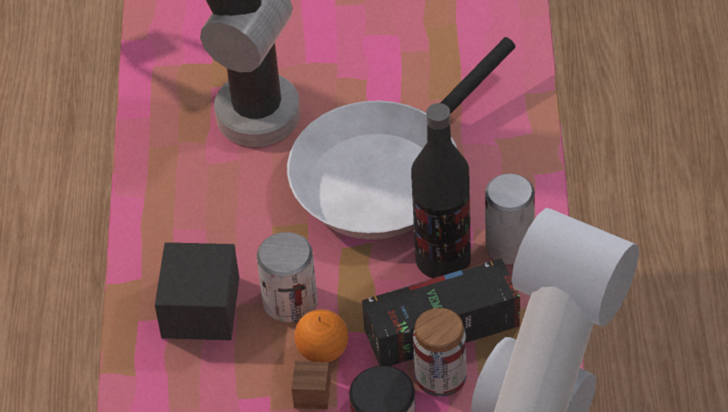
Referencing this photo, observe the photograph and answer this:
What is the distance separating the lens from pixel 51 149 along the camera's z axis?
4247mm

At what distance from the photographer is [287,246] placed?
302.2cm

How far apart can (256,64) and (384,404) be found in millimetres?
517

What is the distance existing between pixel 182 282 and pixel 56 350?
38.49 inches

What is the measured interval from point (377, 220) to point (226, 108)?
0.29 meters

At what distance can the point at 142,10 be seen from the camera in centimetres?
346.1

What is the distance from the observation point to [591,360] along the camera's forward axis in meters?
3.89

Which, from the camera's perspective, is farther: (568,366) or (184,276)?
(184,276)

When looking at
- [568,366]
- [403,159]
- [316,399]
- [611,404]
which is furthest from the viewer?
[611,404]

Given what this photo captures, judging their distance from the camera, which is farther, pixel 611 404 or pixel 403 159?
pixel 611 404

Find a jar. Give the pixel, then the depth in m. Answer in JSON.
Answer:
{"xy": [439, 352], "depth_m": 2.913}

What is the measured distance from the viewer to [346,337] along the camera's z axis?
9.876 feet

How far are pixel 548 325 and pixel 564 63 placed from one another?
1.71m

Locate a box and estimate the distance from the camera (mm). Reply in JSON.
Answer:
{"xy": [454, 292], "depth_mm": 3015}

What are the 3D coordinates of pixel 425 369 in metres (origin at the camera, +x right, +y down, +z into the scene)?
(0.079, 0.210, 2.949)

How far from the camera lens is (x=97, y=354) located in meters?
3.95

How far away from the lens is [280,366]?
9.957ft

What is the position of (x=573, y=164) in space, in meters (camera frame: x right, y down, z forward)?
(0.381, -0.075, 4.165)

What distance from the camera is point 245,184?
3236 millimetres
